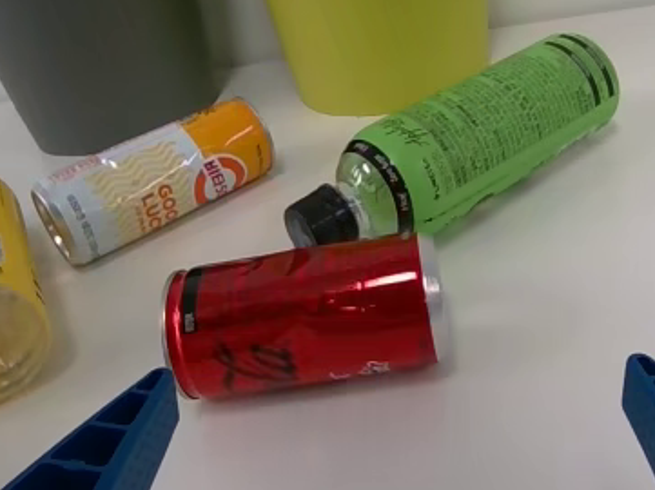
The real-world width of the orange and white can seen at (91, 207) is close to 2.0 inches.
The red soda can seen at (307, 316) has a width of 2.0 inches.
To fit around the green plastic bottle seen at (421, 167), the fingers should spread 2.2 inches.
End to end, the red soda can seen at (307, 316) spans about 4.0 inches.
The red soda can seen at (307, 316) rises 2.2 inches from the table.
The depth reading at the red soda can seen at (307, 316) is 10.1 inches.
